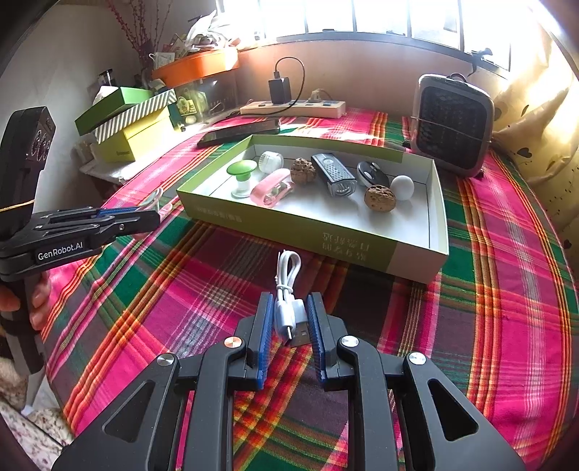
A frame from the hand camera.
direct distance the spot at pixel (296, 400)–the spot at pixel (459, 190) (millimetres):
290
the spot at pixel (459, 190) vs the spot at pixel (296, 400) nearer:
spot at pixel (296, 400)
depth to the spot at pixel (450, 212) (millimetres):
194
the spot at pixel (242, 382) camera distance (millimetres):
65
